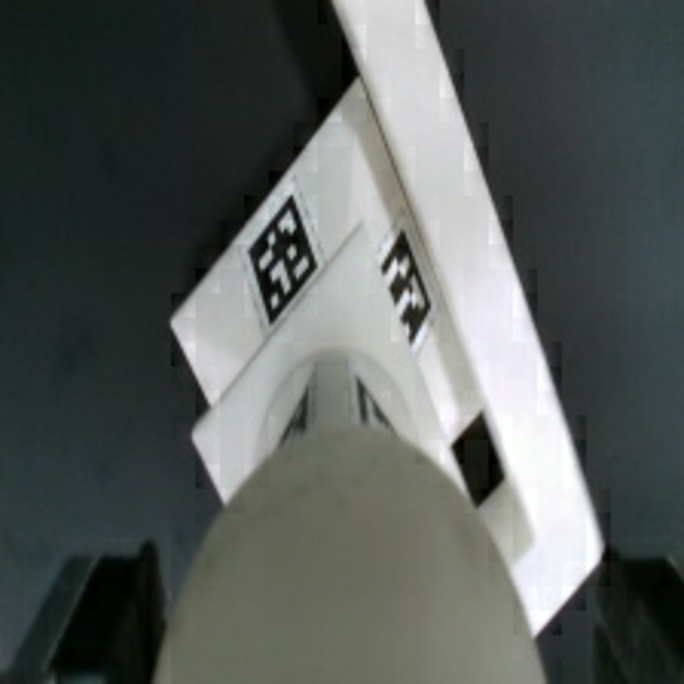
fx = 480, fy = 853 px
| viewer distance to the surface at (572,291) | 194 millimeters. |
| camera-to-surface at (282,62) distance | 175 millimeters. |
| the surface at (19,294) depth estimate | 183 millimeters. |
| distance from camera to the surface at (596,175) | 187 millimeters. |
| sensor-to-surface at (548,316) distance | 195 millimeters. |
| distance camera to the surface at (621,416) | 203 millimeters. |
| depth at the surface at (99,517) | 198 millimeters. |
